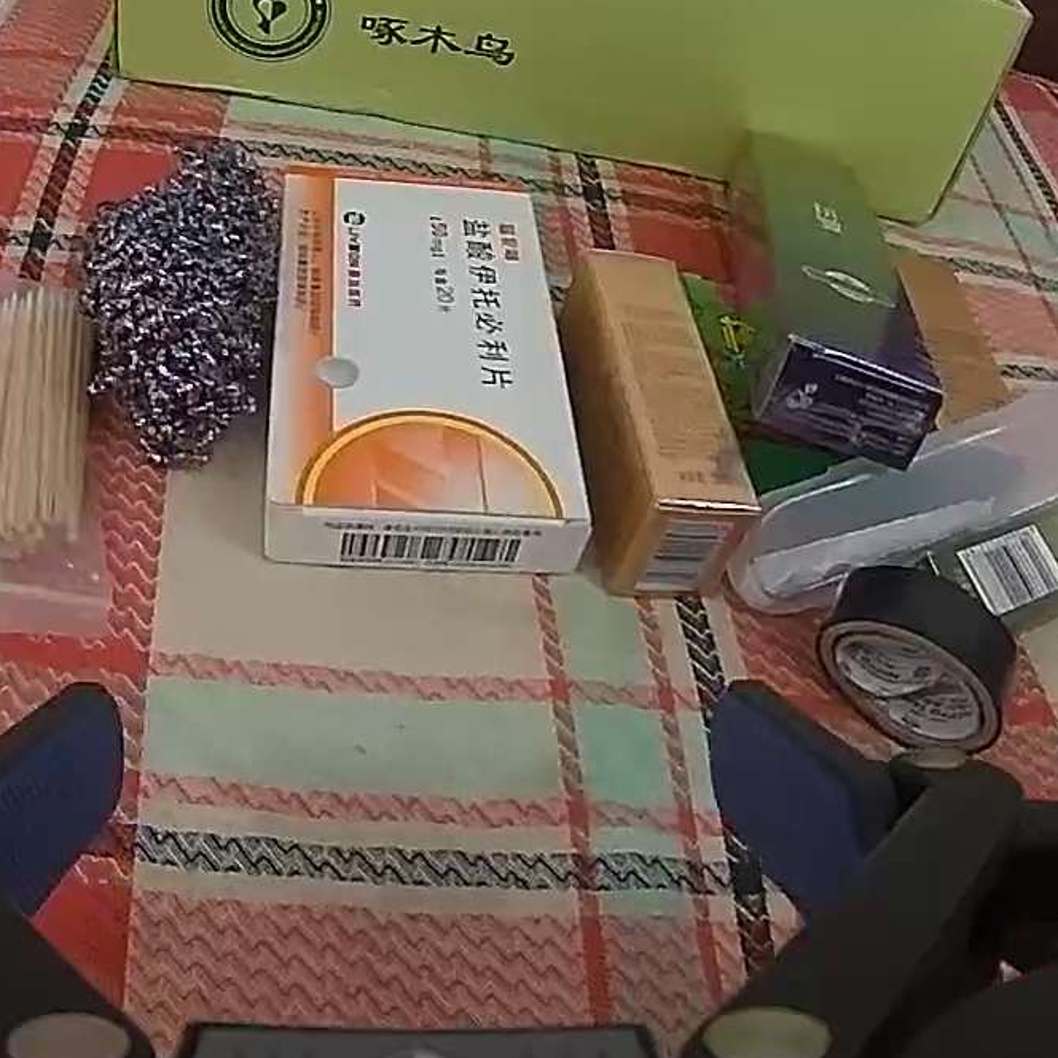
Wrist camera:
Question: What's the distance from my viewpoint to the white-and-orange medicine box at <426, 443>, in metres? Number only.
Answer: 0.244

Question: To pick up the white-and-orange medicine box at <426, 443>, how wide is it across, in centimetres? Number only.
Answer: 6.4

